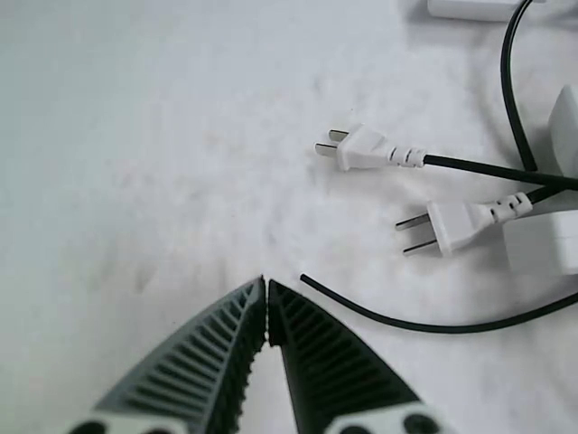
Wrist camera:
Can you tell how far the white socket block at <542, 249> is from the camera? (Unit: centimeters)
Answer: ~13.4 centimeters
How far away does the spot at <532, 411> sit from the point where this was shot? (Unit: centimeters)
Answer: ~14.2 centimeters
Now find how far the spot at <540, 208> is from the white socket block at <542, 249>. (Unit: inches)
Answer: ~1.3 inches
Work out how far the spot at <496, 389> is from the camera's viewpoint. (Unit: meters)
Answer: ~0.146 meters
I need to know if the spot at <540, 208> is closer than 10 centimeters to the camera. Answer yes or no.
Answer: no
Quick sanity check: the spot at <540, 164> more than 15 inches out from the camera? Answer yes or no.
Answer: no
